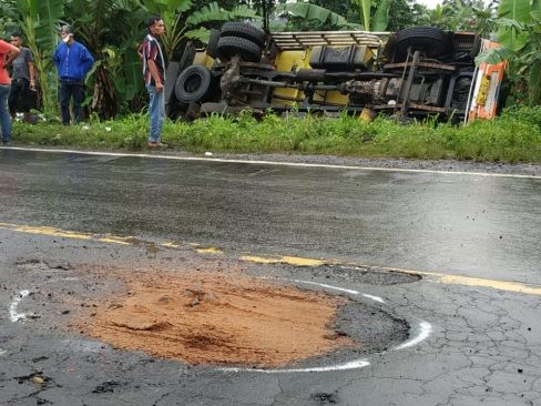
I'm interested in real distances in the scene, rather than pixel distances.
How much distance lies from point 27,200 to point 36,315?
3515mm

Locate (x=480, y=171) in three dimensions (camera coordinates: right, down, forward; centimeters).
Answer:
(252, -38, 896)

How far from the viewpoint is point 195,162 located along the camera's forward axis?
392 inches

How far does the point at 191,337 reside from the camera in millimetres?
3677

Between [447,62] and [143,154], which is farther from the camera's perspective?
[447,62]

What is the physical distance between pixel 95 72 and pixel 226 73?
3435 millimetres

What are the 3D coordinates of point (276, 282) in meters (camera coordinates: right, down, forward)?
(0.04, 0.48, 4.53)

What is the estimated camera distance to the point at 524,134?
10694 mm

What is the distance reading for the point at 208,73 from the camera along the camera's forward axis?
51.4 feet

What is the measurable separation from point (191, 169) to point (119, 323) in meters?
5.57

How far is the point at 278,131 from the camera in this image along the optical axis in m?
12.4

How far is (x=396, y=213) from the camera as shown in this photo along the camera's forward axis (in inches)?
257

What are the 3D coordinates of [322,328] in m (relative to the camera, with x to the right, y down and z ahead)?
(0.26, 0.64, 3.80)

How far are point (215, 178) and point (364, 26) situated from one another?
963 centimetres

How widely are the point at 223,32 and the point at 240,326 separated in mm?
12444

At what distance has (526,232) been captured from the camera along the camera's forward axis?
5.81 metres

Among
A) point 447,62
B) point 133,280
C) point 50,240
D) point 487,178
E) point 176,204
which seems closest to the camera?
point 133,280

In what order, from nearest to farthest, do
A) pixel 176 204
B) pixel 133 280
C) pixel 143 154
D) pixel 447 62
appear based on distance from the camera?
pixel 133 280 → pixel 176 204 → pixel 143 154 → pixel 447 62

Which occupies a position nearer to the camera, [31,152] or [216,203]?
[216,203]

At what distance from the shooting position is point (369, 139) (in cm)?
1155

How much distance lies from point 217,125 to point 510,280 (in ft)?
28.9

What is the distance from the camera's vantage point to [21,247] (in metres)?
5.41

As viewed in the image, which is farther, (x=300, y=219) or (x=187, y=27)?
(x=187, y=27)
